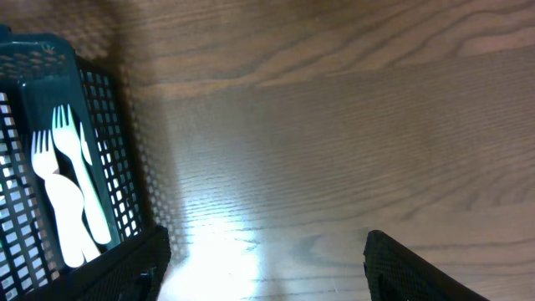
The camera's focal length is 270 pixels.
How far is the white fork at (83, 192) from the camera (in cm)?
29.7
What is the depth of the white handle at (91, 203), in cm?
30.2
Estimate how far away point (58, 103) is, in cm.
28.9
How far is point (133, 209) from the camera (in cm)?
27.8
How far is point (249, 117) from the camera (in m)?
0.300
